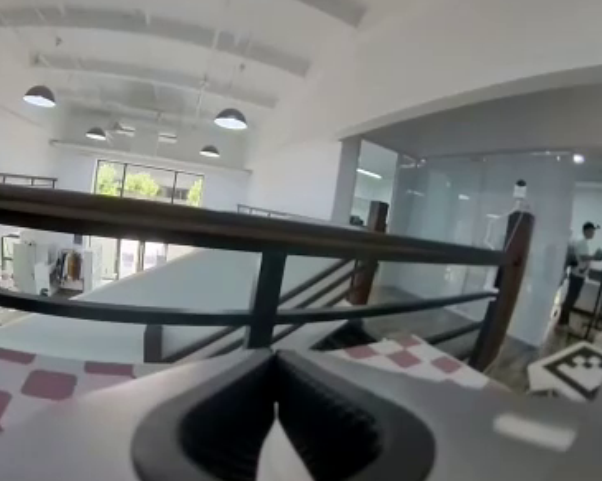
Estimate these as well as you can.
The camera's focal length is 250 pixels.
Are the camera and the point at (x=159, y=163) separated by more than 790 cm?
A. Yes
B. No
B.
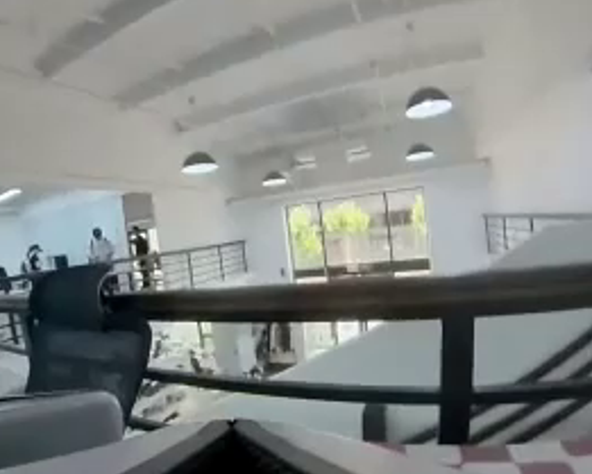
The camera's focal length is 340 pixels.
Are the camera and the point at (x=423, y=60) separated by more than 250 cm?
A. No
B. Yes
B.
